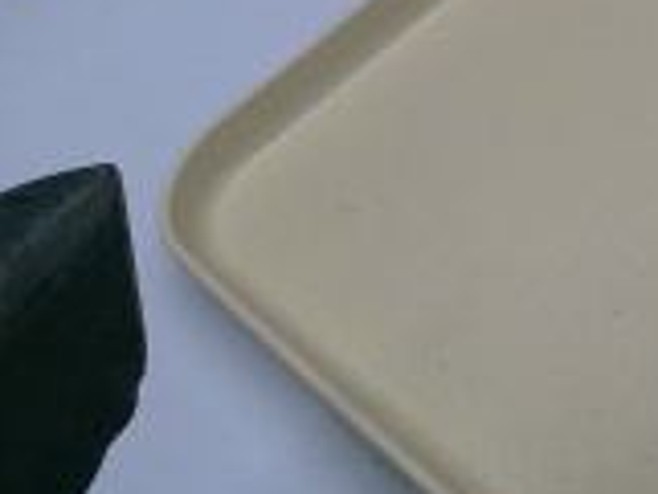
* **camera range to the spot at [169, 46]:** 12.3 inches
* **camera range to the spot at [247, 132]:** 9.6 inches
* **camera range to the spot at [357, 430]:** 6.5 inches
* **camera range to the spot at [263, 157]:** 9.6 inches
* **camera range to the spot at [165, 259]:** 9.4 inches
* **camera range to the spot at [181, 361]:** 8.3 inches
